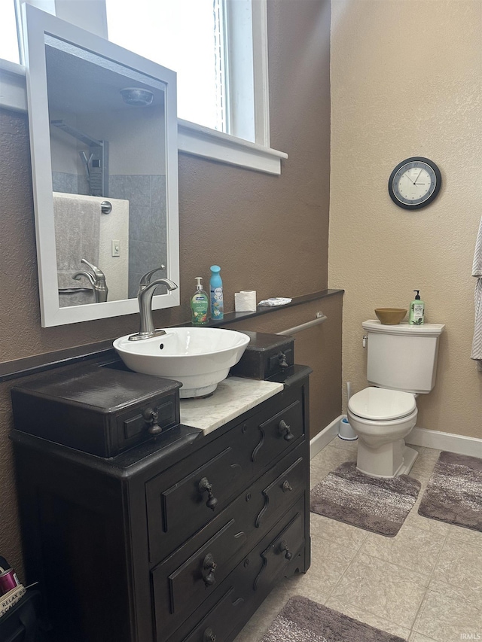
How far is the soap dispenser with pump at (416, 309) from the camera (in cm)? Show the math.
Edge pixels: (417, 289), (416, 325)
Real span ≈ 20.8 cm
Span in pixels = √((417 - 416)² + (325 - 289)²) = 36 px
Focal length ≈ 480 px
Depth = focal length · real span / span in pixels = 480 · 20.8 / 36 = 277.3 cm
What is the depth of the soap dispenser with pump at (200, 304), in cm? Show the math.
Edge pixels: (199, 277), (199, 325)
Real span ≈ 19.4 cm
Span in pixels = 325 - 277 = 48 px
Depth = focal length · real span / span in pixels = 480 · 19.4 / 48 = 194.0 cm
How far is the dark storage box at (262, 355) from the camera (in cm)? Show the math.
Edge pixels: (233, 366), (292, 366)
Real span ≈ 20.5 cm
Span in pixels = 292 - 233 = 59 px
Depth = focal length · real span / span in pixels = 480 · 20.5 / 59 = 166.8 cm
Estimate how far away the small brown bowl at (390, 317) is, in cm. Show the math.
Edge pixels: (374, 312), (407, 312)
Real span ≈ 19.0 cm
Span in pixels = 407 - 374 = 33 px
Depth = focal length · real span / span in pixels = 480 · 19.0 / 33 = 276.4 cm
